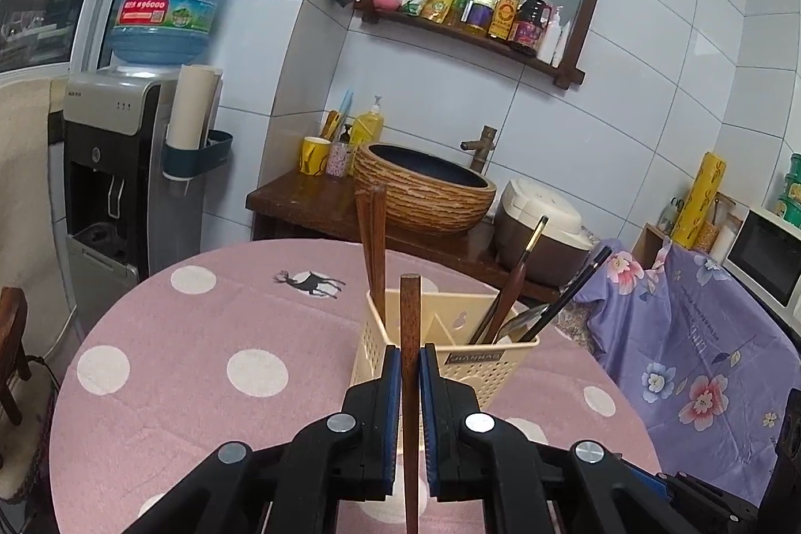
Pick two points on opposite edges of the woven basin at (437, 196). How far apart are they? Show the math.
True size ≈ 33.6 cm
Opposite edges: (353, 169), (484, 214)
Size in the image = √((484 - 353)² + (214 - 169)²) = 139 px
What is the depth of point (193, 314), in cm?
38.3
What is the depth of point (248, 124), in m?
0.748
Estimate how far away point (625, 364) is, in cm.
75.9
